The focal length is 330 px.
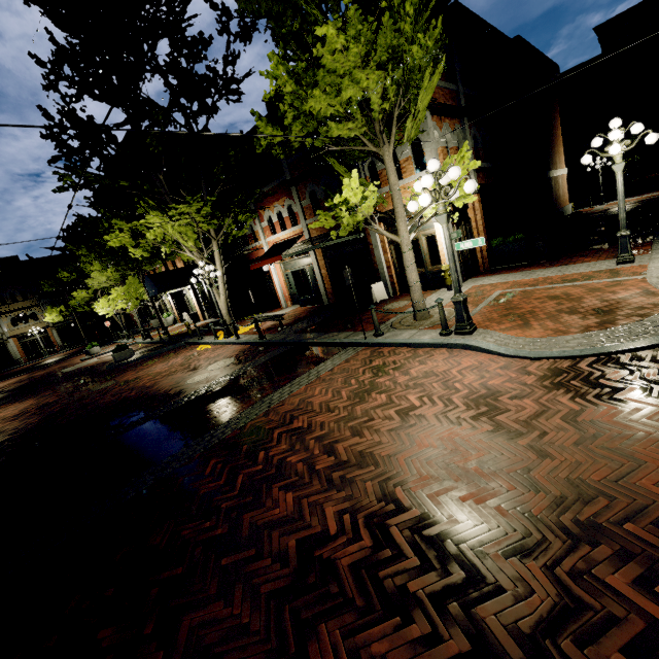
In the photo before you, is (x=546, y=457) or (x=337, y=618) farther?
(x=546, y=457)

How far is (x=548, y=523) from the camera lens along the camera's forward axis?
2.83 metres

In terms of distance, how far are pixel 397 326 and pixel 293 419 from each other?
4.55 meters

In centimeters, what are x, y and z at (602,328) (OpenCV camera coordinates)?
(497, -1, 598)

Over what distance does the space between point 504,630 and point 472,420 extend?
2.53 metres

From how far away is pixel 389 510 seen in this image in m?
3.43

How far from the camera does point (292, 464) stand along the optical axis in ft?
15.2

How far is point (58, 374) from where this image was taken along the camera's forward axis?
69.7 ft

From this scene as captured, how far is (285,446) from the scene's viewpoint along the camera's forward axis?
16.9 ft

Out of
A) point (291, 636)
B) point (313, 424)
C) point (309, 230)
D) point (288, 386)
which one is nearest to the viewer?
point (291, 636)

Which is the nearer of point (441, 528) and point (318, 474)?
point (441, 528)

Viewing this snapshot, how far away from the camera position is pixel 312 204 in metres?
15.7

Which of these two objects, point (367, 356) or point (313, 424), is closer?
point (313, 424)

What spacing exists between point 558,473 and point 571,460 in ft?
0.80

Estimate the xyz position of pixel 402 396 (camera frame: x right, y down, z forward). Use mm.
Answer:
(1246, 1158, 5656)

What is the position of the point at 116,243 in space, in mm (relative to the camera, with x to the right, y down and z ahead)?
(-8767, -3545, 13586)

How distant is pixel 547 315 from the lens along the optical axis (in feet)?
23.5

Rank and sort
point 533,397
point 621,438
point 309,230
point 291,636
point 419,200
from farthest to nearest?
point 309,230 > point 419,200 > point 533,397 > point 621,438 > point 291,636

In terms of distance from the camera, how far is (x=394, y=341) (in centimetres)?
815

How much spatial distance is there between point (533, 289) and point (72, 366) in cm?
2804

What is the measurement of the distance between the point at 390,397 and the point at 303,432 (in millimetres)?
1614

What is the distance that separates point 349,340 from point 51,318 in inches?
1713

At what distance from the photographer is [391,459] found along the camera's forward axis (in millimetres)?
4172
